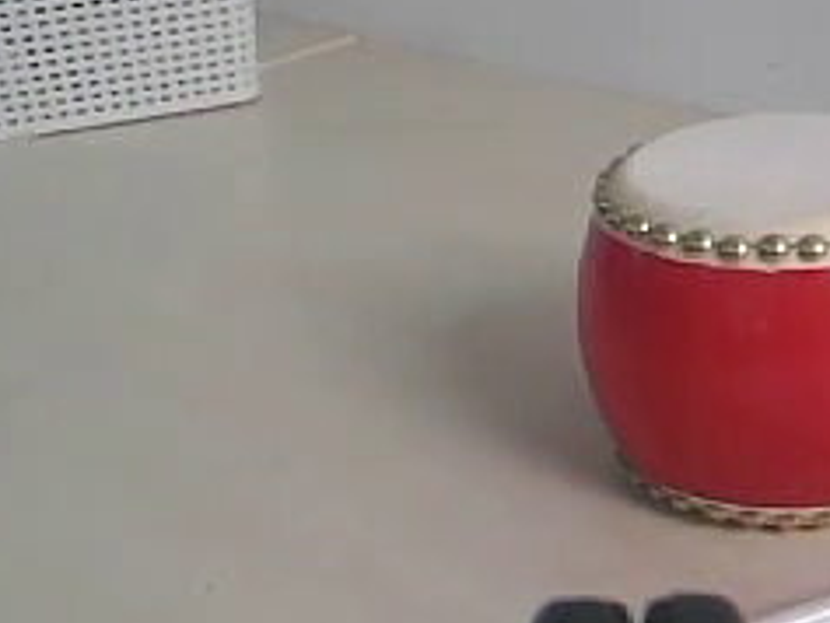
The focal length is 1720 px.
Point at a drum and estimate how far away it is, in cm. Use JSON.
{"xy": [793, 341], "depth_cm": 51.5}
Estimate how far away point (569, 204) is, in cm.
84.3
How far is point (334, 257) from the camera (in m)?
0.803
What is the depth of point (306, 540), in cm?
57.2
